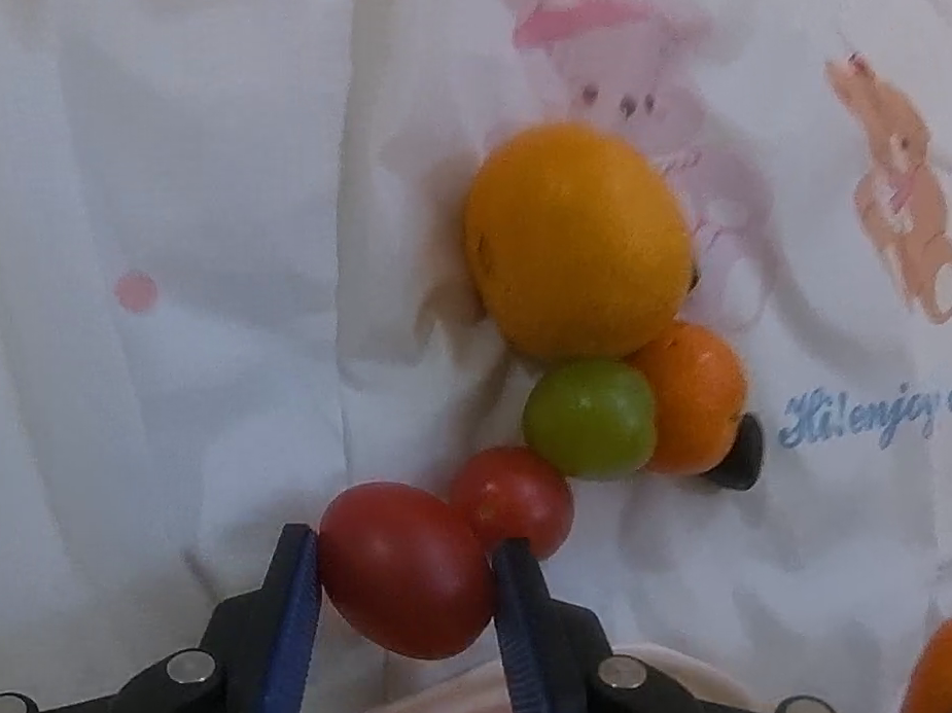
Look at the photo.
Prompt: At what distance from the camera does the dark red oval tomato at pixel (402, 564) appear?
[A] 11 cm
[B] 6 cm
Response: A

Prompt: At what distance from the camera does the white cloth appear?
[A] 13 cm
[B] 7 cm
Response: A

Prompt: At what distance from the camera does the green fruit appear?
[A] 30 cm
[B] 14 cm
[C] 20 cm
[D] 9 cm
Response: B

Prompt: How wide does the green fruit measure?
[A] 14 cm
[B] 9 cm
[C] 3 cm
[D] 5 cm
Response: C

